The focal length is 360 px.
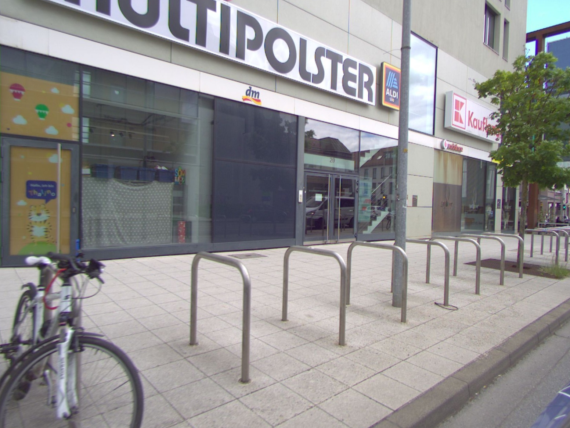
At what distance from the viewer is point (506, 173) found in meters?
9.29

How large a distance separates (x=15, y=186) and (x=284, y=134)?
6.35m

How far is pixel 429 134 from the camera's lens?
15.4m

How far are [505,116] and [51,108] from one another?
9839 millimetres

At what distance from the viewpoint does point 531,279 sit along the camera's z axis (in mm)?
7324

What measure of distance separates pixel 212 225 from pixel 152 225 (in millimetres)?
1386

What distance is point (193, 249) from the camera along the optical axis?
8470mm

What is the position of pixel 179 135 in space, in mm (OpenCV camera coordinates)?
(-2766, -1966, 9482)

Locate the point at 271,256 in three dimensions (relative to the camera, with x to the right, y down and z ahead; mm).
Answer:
(-319, 962, 8648)

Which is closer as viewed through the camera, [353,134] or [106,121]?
[106,121]

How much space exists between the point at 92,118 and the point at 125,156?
1.26 metres

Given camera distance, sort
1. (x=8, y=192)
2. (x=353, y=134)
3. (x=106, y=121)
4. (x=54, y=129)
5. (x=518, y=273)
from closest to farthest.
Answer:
1. (x=8, y=192)
2. (x=54, y=129)
3. (x=518, y=273)
4. (x=106, y=121)
5. (x=353, y=134)

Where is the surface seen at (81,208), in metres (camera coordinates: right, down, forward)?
(-4.00, -0.10, 7.07)

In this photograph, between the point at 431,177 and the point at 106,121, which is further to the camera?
the point at 431,177

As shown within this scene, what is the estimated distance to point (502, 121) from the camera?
348 inches

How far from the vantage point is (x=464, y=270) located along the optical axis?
314 inches

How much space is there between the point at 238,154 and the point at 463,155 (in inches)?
514

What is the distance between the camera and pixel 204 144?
345 inches

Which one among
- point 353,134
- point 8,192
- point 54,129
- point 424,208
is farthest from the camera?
point 424,208

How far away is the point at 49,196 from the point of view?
21.0 ft

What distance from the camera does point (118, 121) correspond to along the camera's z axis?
9954 mm

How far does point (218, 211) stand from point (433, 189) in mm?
10646

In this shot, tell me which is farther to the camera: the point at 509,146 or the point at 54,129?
the point at 509,146
